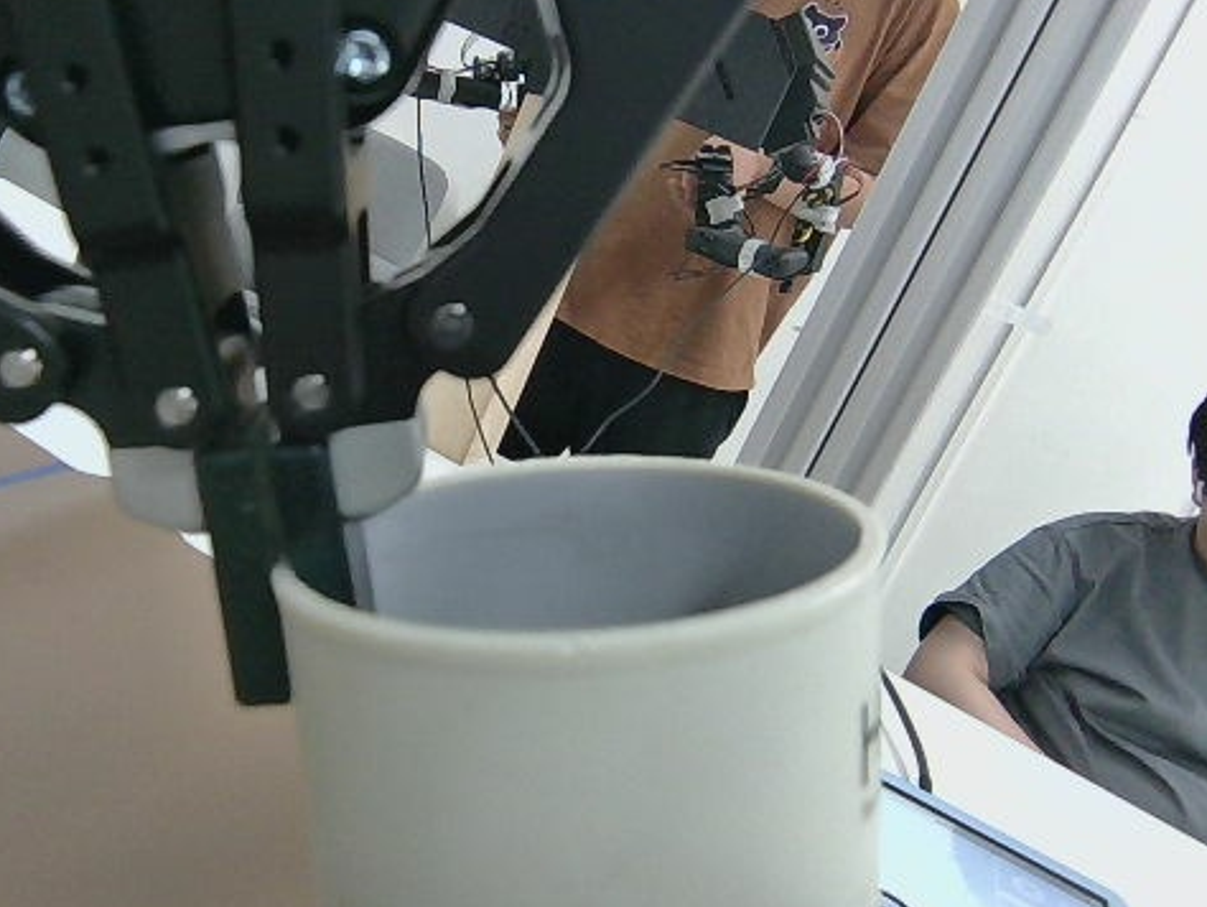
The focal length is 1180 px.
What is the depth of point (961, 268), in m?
0.49
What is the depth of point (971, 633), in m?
1.43
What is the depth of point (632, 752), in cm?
11.8
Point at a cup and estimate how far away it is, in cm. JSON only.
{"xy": [592, 727], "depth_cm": 11.8}
